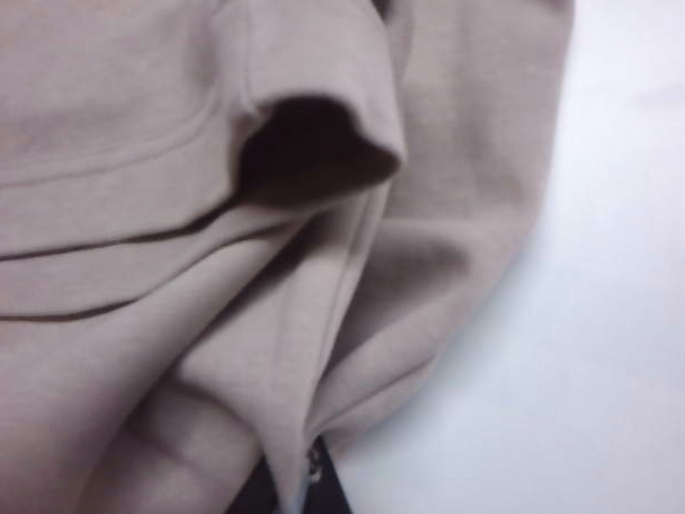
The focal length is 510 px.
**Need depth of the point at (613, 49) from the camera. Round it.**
Depth: 0.11 m.

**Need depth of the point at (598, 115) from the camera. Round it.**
Depth: 0.11 m.

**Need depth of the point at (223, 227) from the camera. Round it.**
Depth: 0.10 m.

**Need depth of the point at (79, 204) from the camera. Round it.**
Depth: 0.13 m.

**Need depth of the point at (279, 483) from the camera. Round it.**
Depth: 0.08 m.

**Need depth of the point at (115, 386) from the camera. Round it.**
Depth: 0.10 m.

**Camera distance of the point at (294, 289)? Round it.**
I'd estimate 0.10 m.

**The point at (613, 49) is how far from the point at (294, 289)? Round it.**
Looks like 0.09 m.

